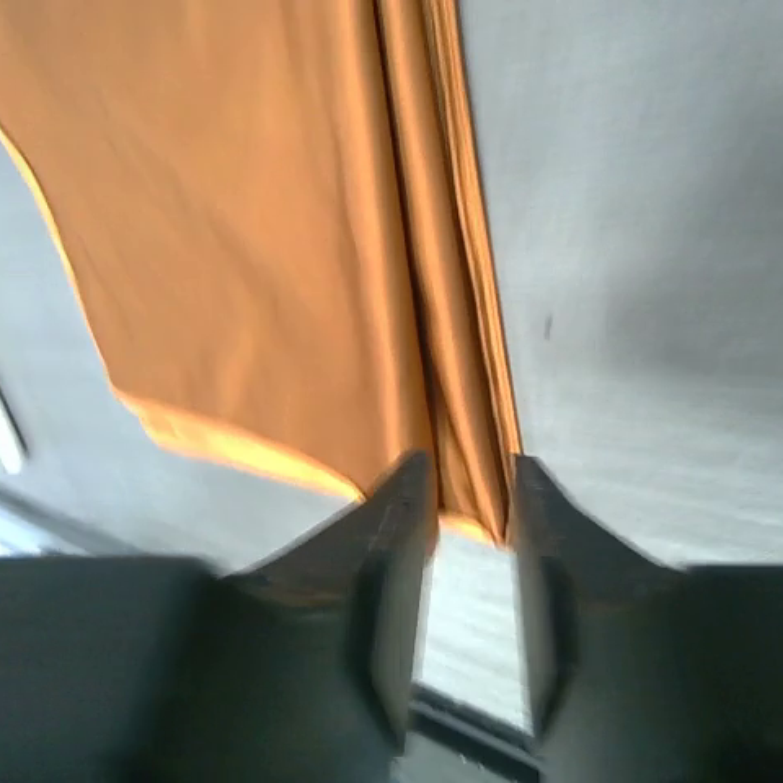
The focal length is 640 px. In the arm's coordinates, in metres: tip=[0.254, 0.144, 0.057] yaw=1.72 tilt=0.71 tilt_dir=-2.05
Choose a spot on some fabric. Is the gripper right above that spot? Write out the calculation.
Fabric: pixel (252, 172)
Where the gripper would land: (565, 391)
Gap right in the image ≈ -0.123 m
Gap up in the image ≈ 0.050 m
Image right, in the arm's axes = (cos(yaw), sin(yaw)) = (cos(1.72), sin(1.72)) = (-0.149, 0.989)
Image up, in the arm's axes = (-sin(yaw), cos(yaw)) = (-0.989, -0.149)
Move = gap right × image right + gap up × image up = -0.123 × (-0.149, 0.989) + 0.050 × (-0.989, -0.149) = (-0.031, -0.129) m
Target = tip + move = (0.254, 0.144) + (-0.031, -0.129) = (0.223, 0.015) m
Length of the move = √((-0.031)² + (-0.129)²) = 0.133 m
Lined up (within 0.02 m)? 0.133 ≥ 0.02, so no
